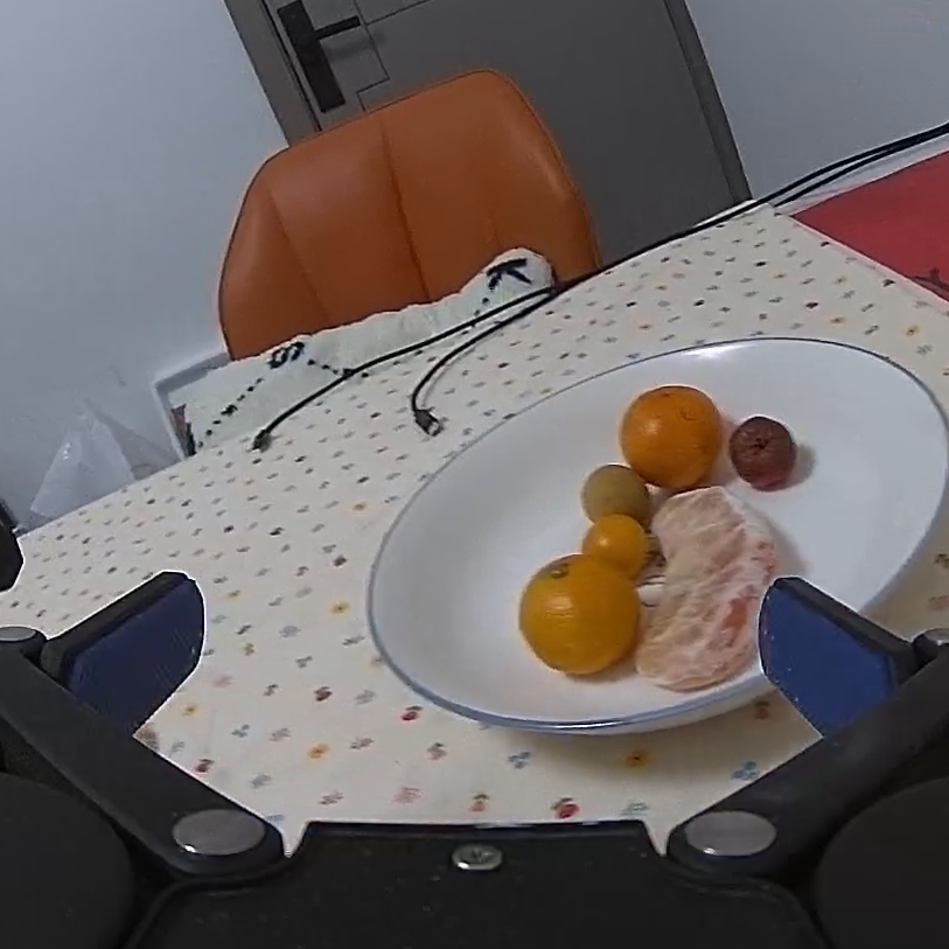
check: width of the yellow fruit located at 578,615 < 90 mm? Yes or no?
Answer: yes
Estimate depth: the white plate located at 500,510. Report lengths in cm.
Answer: roughly 35.5 cm
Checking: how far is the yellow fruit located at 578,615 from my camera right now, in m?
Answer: roughly 0.257 m
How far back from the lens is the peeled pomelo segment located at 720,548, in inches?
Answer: roughly 10.5 in
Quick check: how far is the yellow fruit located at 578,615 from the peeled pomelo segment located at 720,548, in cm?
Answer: roughly 5.1 cm
